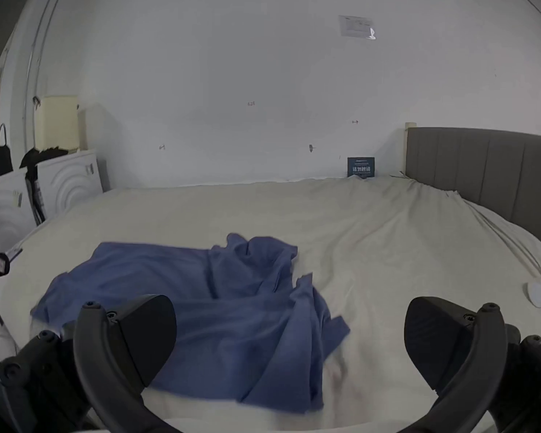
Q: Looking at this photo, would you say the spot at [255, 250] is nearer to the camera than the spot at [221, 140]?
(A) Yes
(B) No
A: (A) Yes
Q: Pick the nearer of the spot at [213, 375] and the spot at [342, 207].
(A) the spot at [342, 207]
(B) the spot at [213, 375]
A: (B) the spot at [213, 375]
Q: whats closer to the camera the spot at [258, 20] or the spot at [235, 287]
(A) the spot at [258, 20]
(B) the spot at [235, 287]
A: (B) the spot at [235, 287]
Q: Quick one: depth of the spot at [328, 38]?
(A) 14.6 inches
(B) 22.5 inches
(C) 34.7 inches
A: (C) 34.7 inches
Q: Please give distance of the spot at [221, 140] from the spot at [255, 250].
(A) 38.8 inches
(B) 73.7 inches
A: (A) 38.8 inches
